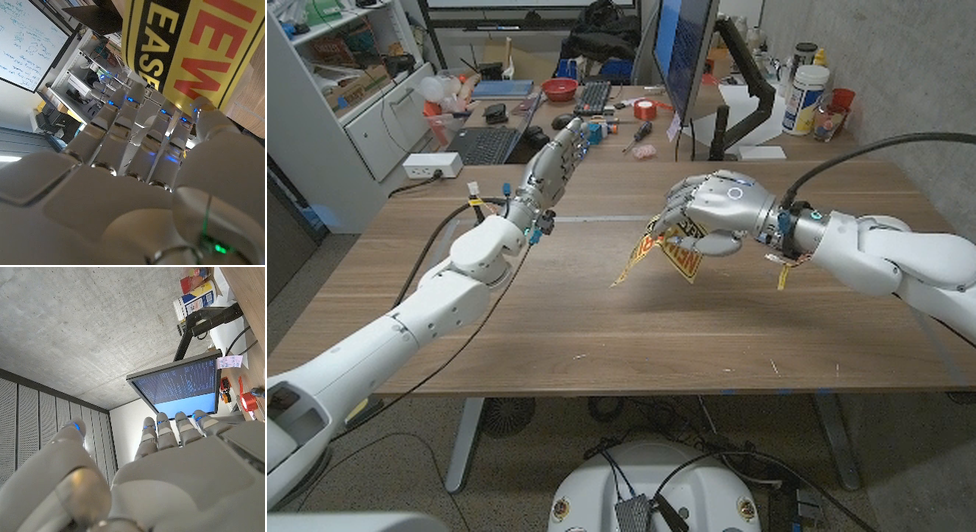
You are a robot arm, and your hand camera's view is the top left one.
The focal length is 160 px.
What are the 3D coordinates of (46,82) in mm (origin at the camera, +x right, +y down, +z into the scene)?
(-1096, -612, 2417)

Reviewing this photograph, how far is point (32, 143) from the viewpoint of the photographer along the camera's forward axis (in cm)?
271.2

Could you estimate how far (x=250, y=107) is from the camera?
51.5 centimetres

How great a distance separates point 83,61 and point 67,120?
81.3 cm

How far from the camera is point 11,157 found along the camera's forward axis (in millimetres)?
2035

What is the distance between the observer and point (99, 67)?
223.9cm

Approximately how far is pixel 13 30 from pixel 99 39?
89.6 centimetres

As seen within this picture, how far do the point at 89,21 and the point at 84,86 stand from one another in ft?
5.276

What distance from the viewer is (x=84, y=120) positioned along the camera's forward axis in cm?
216.1

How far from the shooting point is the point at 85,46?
2360 mm

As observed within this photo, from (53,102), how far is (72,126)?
1.244ft

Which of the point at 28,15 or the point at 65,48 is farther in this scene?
the point at 65,48

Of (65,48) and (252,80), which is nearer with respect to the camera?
(252,80)

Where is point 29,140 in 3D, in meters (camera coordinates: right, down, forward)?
(-1.472, 0.111, 2.729)

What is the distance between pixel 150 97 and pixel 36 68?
2158mm

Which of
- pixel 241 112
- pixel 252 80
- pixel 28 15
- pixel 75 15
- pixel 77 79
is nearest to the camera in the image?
pixel 252 80

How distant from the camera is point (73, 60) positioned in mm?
2405

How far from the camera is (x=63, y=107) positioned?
2.405 metres

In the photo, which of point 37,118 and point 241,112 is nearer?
point 241,112

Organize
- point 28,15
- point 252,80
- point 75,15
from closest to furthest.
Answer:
point 252,80 < point 75,15 < point 28,15

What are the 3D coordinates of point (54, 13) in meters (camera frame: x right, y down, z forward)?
(-0.808, -1.173, 1.958)

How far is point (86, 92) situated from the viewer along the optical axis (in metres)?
2.331

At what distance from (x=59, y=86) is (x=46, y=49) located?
0.489m
